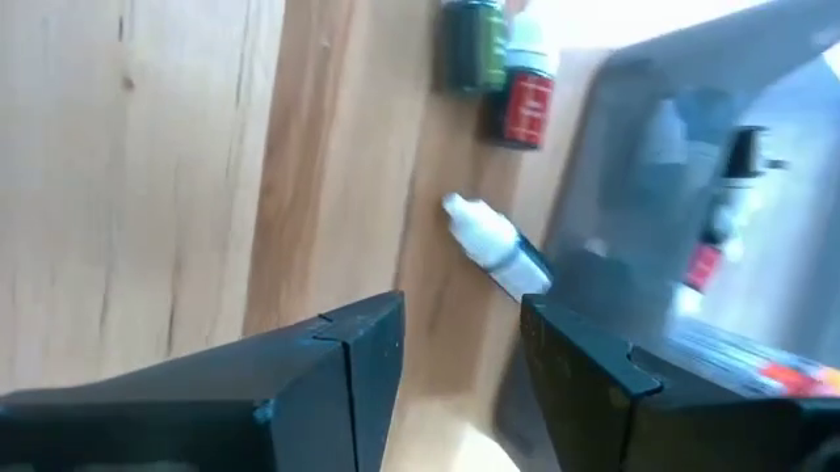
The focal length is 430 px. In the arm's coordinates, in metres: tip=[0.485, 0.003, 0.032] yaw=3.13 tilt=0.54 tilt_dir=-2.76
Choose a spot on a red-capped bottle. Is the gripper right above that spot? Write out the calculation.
Red-capped bottle: pixel (526, 108)
Where the gripper would land: (408, 278)
Offset right in the image ~ 0.031 m
Offset up in the image ~ 0.054 m
Image right, in the arm's axes = (cos(yaw), sin(yaw)) = (cos(3.13), sin(3.13)) = (-1.000, 0.012)
Image up, in the arm's axes = (-sin(yaw), cos(yaw)) = (-0.012, -1.000)
Move = offset right * image right + offset up * image up = 0.031 * (-1.000, 0.012) + 0.054 * (-0.012, -1.000) = (-0.032, -0.054) m
Target = tip + move = (0.485, 0.003) + (-0.032, -0.054) = (0.453, -0.051) m
Length of the move = sqrt((-0.032)**2 + (-0.054)**2) = 0.063 m
Lined up (within 0.02 m)? 0.063 >= 0.02, so no
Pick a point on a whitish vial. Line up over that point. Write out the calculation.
Whitish vial: pixel (496, 252)
Where the gripper would land: (408, 278)
Offset right in the image ~ 0.026 m
Offset up in the image ~ 0.008 m
Image right, in the arm's axes = (cos(yaw), sin(yaw)) = (cos(3.13), sin(3.13)) = (-1.000, 0.012)
Image up, in the arm's axes = (-sin(yaw), cos(yaw)) = (-0.012, -1.000)
Move = offset right * image right + offset up * image up = 0.026 * (-1.000, 0.012) + 0.008 * (-0.012, -1.000) = (-0.026, -0.008) m
Target = tip + move = (0.485, 0.003) + (-0.026, -0.008) = (0.459, -0.005) m
Length of the move = sqrt((-0.026)**2 + (-0.008)**2) = 0.027 m
Lined up before moving (within 0.02 m)? 0.027 >= 0.02, so no
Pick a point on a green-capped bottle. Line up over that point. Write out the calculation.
Green-capped bottle: pixel (474, 42)
Where the gripper would land: (408, 278)
Offset right in the image ~ 0.011 m
Offset up in the image ~ 0.070 m
Image right, in the arm's axes = (cos(yaw), sin(yaw)) = (cos(3.13), sin(3.13)) = (-1.000, 0.012)
Image up, in the arm's axes = (-sin(yaw), cos(yaw)) = (-0.012, -1.000)
Move = offset right * image right + offset up * image up = 0.011 * (-1.000, 0.012) + 0.070 * (-0.012, -1.000) = (-0.012, -0.070) m
Target = tip + move = (0.485, 0.003) + (-0.012, -0.070) = (0.473, -0.067) m
Length of the move = sqrt((-0.012)**2 + (-0.070)**2) = 0.071 m
Lined up before moving (within 0.02 m)? 0.071 >= 0.02, so no
